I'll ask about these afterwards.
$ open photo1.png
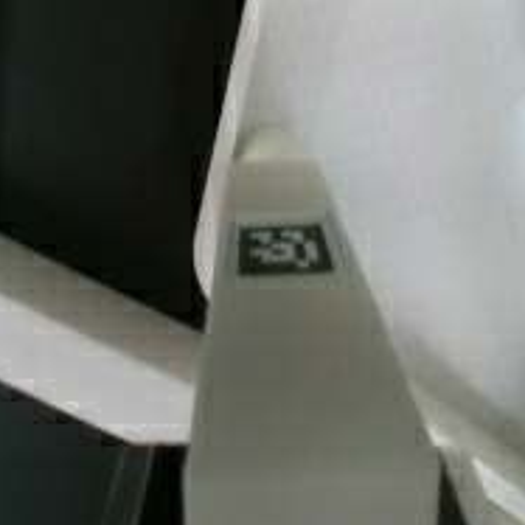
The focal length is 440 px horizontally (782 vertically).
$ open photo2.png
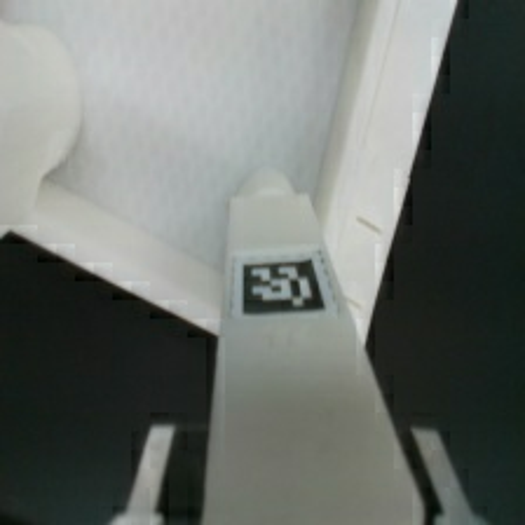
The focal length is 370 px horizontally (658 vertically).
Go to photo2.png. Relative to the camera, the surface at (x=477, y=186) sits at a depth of 0.185 m.
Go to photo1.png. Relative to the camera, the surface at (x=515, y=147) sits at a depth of 0.187 m.
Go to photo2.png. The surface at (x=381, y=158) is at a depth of 0.148 m.
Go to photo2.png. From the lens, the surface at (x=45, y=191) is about 0.160 m away.
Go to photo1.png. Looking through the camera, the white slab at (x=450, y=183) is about 0.190 m away.
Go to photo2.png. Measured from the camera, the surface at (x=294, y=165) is 0.176 m away.
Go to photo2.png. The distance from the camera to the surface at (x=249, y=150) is 0.174 m.
